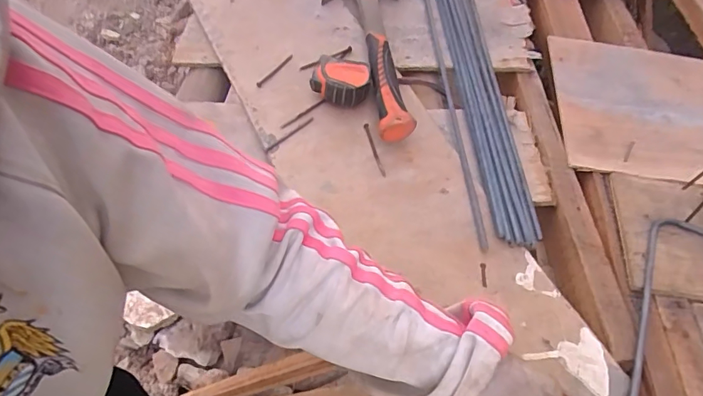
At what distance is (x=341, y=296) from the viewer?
34.5 centimetres

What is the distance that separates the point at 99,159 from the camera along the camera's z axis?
232 mm

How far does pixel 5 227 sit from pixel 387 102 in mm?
407

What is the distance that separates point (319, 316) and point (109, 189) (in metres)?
0.174

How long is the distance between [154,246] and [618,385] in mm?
405

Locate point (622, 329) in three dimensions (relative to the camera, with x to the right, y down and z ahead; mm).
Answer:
(260, 126, 446)

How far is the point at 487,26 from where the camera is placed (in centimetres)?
68.8

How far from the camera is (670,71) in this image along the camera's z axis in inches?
26.06

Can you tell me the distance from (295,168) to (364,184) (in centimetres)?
7.9

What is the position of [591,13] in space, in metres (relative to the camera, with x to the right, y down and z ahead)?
(0.396, -0.304, 0.765)

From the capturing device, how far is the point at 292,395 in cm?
112.0

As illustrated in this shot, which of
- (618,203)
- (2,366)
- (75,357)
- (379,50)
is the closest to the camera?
(2,366)

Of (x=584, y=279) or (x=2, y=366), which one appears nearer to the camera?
(x=2, y=366)

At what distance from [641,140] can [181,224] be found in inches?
22.16

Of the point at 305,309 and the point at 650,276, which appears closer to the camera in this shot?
the point at 305,309

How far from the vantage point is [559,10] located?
741 mm

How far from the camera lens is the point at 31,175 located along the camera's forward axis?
192 millimetres

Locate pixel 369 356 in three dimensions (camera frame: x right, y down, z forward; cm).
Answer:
(1.4, 11.9, 34.8)

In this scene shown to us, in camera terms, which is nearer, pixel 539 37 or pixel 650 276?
pixel 650 276

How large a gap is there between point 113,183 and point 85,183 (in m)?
0.014

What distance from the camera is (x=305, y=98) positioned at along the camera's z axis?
22.78 inches

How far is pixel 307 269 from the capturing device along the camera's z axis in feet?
1.162

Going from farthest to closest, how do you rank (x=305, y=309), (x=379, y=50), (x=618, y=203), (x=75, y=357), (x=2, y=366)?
(x=379, y=50)
(x=618, y=203)
(x=305, y=309)
(x=75, y=357)
(x=2, y=366)
